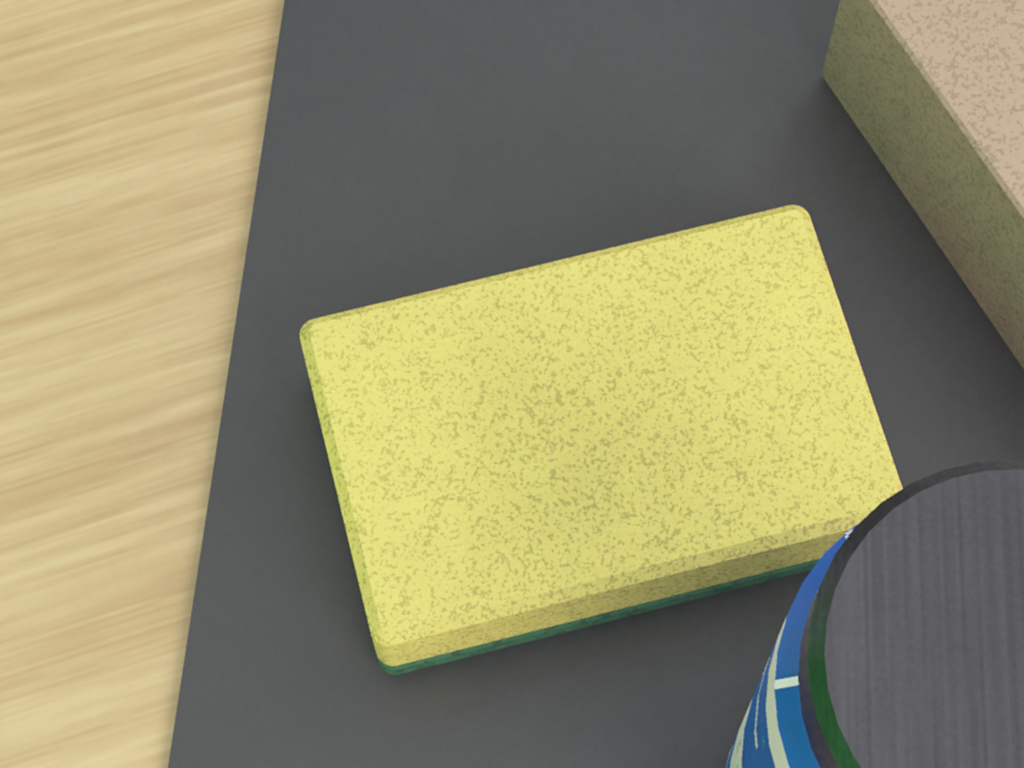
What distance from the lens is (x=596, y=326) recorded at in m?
0.41

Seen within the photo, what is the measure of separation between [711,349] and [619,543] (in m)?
0.04

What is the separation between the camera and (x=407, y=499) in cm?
39.6

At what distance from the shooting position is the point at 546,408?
402 mm

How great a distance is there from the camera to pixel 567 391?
15.89 inches

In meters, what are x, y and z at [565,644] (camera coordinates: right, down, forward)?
(0.010, 0.049, 0.412)

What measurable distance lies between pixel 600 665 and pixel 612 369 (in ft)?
0.18

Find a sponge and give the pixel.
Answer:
[595,436]

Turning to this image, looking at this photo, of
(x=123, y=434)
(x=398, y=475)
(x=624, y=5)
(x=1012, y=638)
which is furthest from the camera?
(x=624, y=5)

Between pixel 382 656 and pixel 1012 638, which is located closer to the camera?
pixel 1012 638

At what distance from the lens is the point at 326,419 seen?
1.322 feet

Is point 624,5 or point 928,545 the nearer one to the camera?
point 928,545

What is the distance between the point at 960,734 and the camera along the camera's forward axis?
281 millimetres

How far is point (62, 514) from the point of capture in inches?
16.71

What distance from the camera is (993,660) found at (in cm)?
28.4

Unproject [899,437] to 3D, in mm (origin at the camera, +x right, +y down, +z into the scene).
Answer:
(76, 10, 427)

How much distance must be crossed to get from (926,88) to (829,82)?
0.04 meters

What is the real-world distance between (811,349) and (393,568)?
0.09 meters
